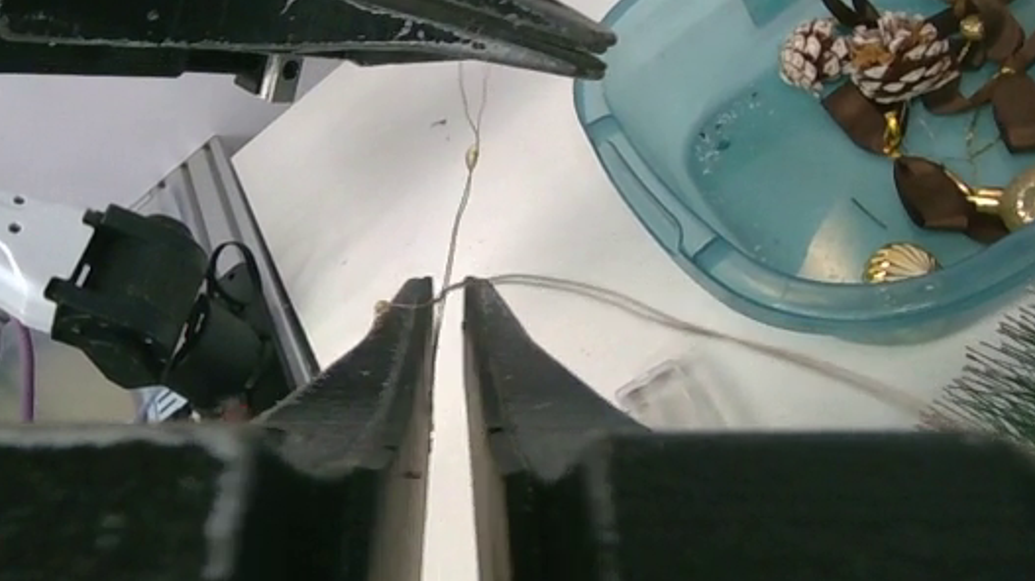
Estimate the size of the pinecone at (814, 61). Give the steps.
Actual span ≈ 3.3 cm
Opposite edges: (796, 28), (825, 82)
Apparent span = √((825 - 796)² + (82 - 28)²) = 61 px
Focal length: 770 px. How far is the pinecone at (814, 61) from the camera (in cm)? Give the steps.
Distance from the camera = focal length · actual span / apparent span = 770 · 3.3 / 61 = 41.7 cm
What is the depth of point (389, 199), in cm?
57.6
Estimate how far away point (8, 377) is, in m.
0.711
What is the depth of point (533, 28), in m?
0.166
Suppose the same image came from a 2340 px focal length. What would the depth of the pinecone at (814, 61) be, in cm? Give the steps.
Distance from the camera = focal length · actual span / apparent span = 2340 · 3.3 / 61 = 126.6 cm
